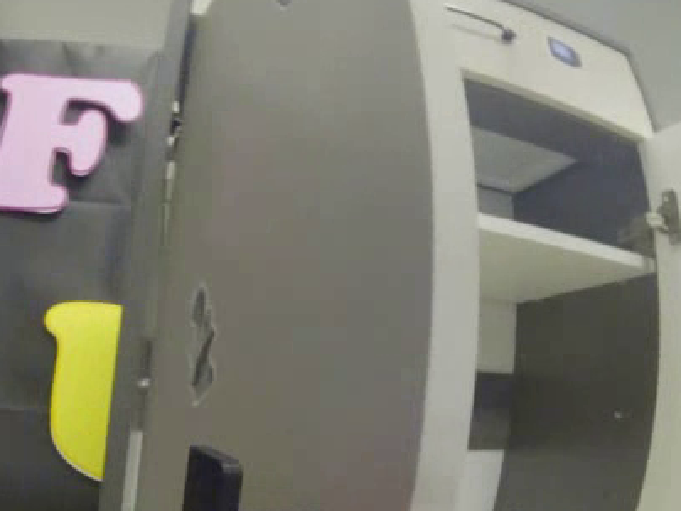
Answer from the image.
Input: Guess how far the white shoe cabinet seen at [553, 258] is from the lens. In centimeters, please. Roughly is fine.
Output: 17 cm
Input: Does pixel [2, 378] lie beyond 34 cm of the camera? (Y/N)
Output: N
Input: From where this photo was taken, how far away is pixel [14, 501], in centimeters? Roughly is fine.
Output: 18 cm
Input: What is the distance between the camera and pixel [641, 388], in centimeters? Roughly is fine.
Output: 16 cm
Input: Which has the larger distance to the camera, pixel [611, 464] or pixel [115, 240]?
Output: pixel [115, 240]
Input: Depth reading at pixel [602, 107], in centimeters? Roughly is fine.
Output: 17 cm
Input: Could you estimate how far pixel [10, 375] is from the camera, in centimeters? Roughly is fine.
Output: 20 cm
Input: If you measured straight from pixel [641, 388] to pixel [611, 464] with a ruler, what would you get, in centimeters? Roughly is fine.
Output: 3 cm
